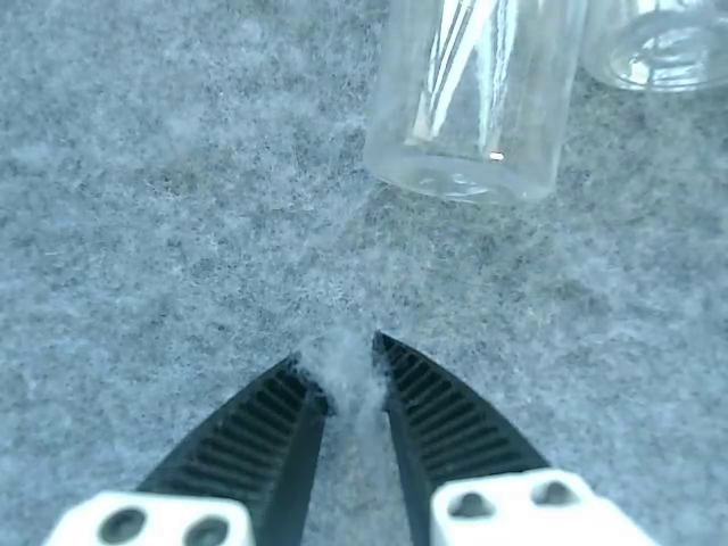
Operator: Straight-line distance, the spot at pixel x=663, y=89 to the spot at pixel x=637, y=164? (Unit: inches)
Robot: The vector from the spot at pixel x=663, y=89 to the spot at pixel x=637, y=164 has a length of 0.8 in.
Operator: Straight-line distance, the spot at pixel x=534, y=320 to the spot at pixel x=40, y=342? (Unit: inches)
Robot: The vector from the spot at pixel x=534, y=320 to the spot at pixel x=40, y=342 has a length of 5.2 in.
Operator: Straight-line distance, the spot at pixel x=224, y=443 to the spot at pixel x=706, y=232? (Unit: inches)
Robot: The vector from the spot at pixel x=224, y=443 to the spot at pixel x=706, y=232 has a length of 4.8 in.
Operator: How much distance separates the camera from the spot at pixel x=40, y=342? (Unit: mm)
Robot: From the viewpoint of this photo, the spot at pixel x=40, y=342 is 140 mm away.
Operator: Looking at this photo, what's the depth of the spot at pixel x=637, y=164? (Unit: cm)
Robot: In this image, the depth of the spot at pixel x=637, y=164 is roughly 13.0 cm.
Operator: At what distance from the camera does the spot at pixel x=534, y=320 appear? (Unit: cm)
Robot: In camera coordinates, the spot at pixel x=534, y=320 has a depth of 13.0 cm.
